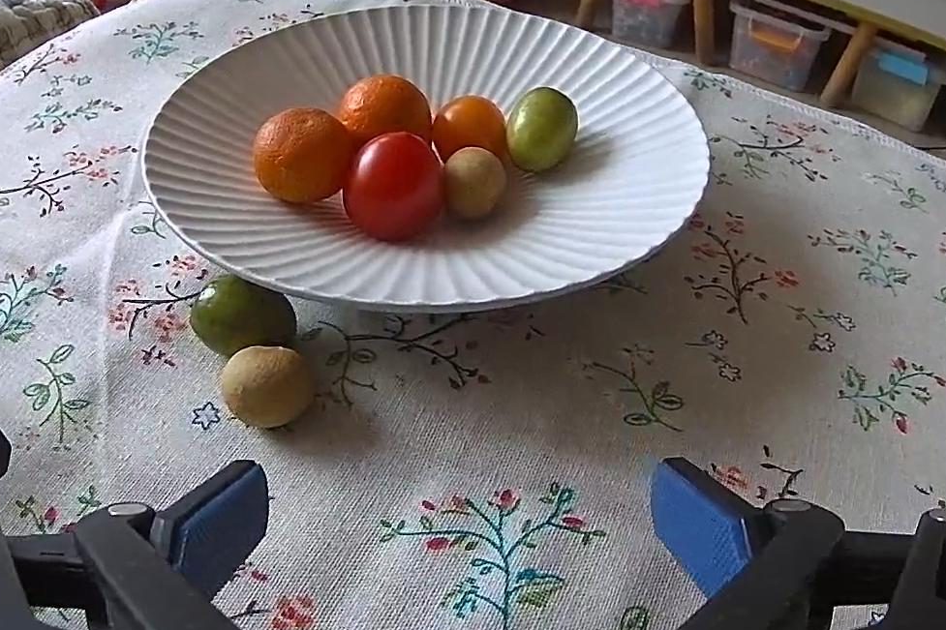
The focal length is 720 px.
distance between the red tomato @ (x=394, y=187) and the tan fruit @ (x=268, y=385) (mm)	81
the red tomato aperture needed (mm)	34
straight-line distance the white ribbed plate @ (x=620, y=100) to the green fruit @ (x=241, y=315) (mm)	176
the white ribbed plate depth value (mm)	286
